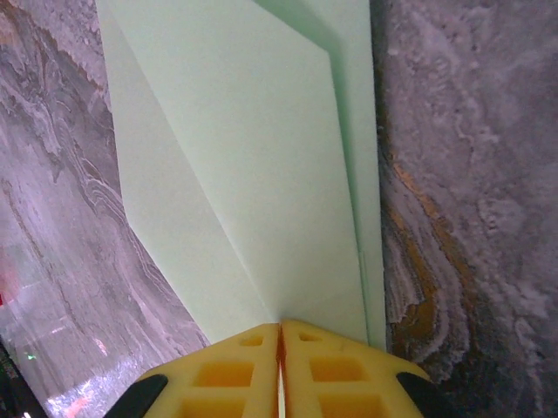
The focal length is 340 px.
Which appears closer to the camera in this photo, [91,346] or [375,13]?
[375,13]

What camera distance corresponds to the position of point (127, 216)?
126 millimetres

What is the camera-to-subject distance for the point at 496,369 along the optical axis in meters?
0.063

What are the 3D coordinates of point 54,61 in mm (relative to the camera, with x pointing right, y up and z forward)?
(-93, 61, 139)

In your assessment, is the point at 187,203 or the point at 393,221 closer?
the point at 393,221

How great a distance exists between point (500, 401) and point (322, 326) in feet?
0.127

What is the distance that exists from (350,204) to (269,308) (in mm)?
41

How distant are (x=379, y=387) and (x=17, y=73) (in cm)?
20.5

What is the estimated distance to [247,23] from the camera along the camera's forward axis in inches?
2.90

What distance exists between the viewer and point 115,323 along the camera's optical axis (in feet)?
0.539

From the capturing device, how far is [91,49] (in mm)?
121

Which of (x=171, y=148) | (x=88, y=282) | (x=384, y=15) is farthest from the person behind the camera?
(x=88, y=282)

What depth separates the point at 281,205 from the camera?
82mm

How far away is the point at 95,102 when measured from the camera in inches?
5.02

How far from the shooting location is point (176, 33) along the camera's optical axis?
0.088 m

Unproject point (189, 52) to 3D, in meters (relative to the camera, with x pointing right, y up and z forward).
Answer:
(-0.023, 0.040, 0.086)

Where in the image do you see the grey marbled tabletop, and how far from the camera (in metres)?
(453, 174), 0.060 metres

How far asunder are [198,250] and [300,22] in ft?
0.232

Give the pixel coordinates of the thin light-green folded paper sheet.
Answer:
[235, 157]
